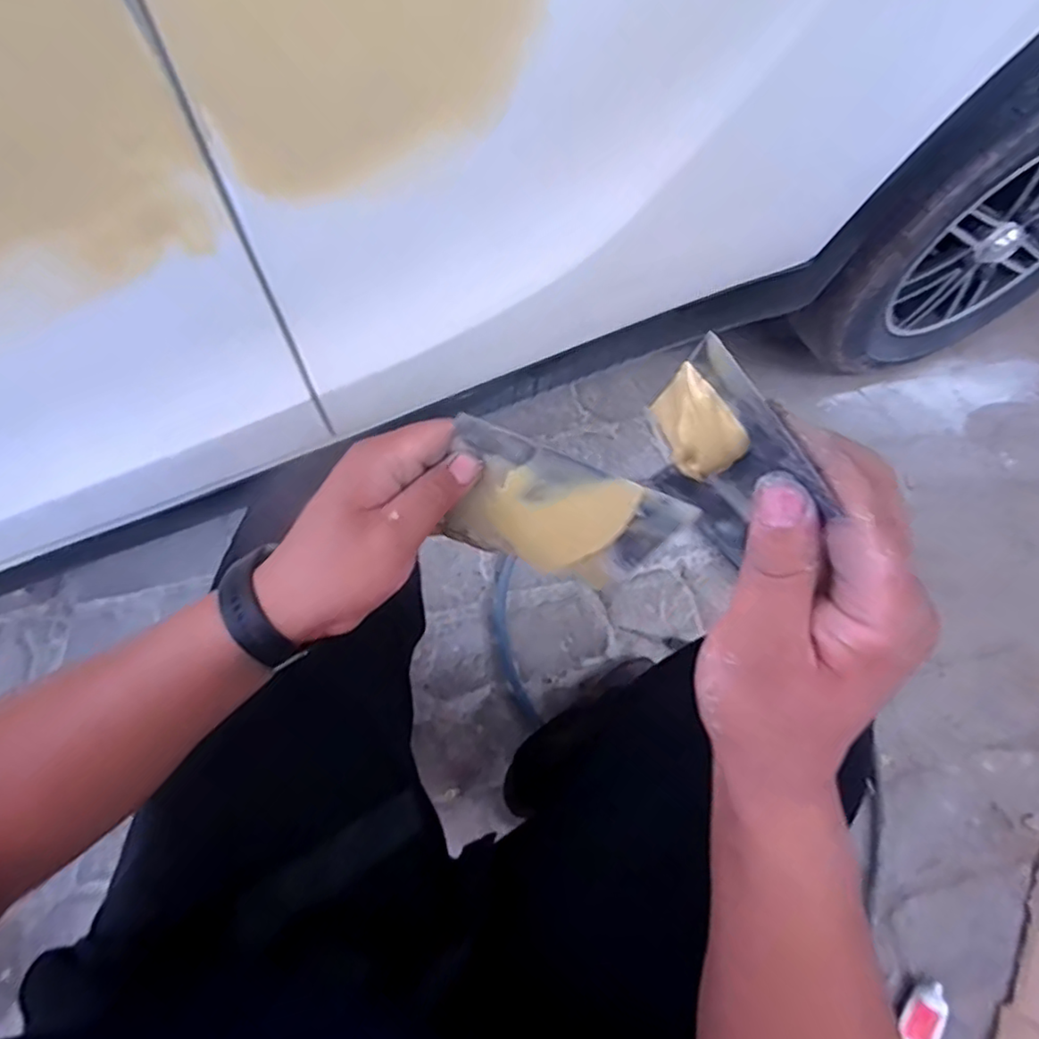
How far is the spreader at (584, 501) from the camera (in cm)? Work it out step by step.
Opposite edges: (454, 419), (697, 519)
True size ≈ 14.9 cm
Size in pixels = √((697 - 454)² + (519 - 419)²) = 263 px
Focal length ≈ 640 px
Distance from the camera = focal length · true size / size in pixels = 640 · 14.9 / 263 = 36.3 cm
